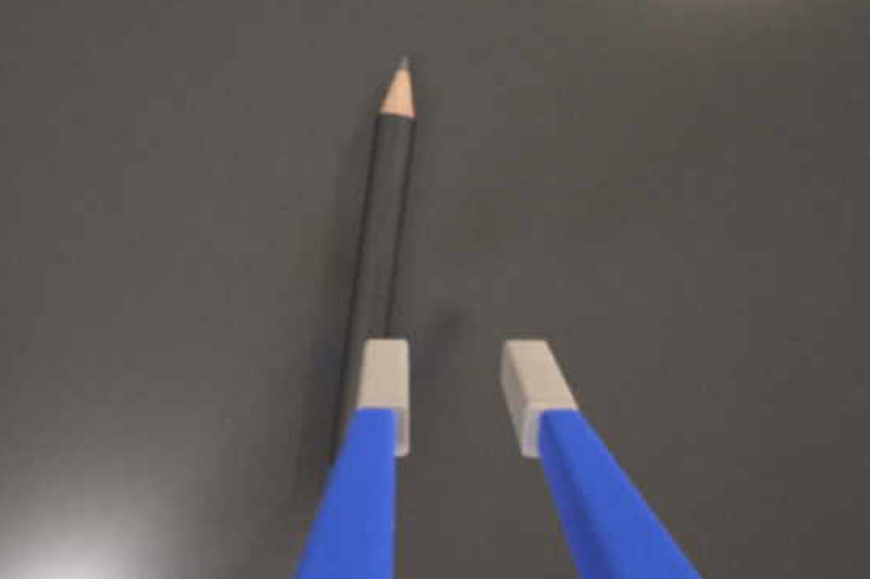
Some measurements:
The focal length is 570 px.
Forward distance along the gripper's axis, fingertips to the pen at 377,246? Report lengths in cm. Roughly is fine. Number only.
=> 3
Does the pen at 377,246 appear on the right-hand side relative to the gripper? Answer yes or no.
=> No
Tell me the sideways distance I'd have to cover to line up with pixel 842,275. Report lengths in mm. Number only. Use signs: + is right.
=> 111
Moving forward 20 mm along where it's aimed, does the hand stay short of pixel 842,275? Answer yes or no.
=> Yes
